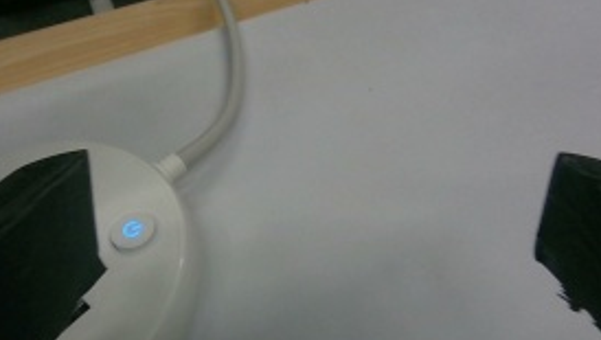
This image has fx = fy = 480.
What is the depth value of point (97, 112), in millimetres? 245 mm
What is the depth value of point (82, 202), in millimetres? 83 mm
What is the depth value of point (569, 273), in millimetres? 86 mm
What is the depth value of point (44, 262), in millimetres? 73 mm
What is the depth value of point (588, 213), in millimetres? 80 mm
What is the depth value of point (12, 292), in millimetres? 65 mm
